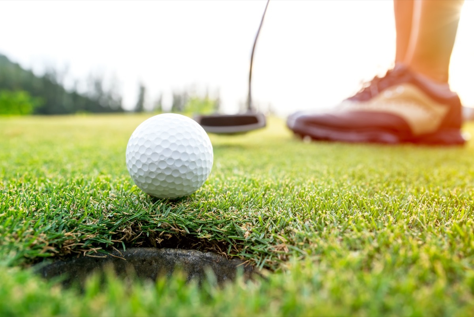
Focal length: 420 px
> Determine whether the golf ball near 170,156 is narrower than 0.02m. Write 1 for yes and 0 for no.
0
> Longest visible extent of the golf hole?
0.096m.
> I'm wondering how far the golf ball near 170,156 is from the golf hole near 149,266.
0.055m.
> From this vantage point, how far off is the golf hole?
0.195m.
